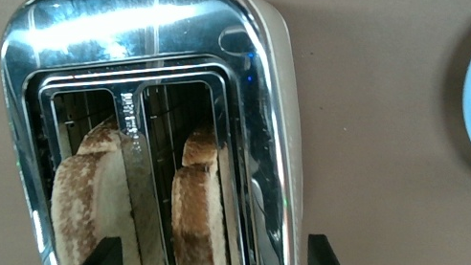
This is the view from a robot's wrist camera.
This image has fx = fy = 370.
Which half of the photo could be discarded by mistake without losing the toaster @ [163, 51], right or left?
right
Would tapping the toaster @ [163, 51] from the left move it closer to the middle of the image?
yes
